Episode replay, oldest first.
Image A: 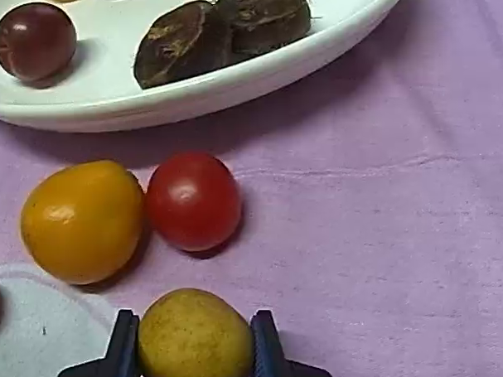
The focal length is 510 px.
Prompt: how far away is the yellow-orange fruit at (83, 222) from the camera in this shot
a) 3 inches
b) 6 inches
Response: b

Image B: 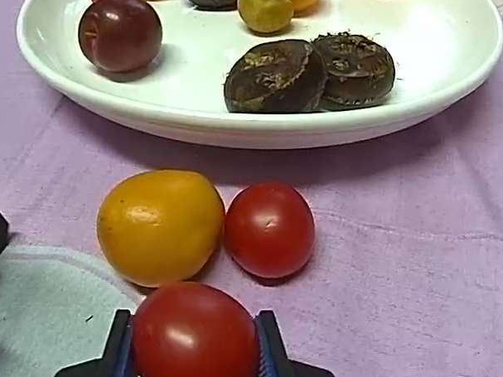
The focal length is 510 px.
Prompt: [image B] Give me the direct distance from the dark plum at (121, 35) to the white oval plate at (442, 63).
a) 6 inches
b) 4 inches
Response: a

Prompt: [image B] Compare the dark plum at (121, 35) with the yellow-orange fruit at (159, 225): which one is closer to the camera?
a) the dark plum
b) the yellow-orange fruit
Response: b

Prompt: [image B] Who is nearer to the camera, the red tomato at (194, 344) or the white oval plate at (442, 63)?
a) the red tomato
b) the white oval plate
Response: a

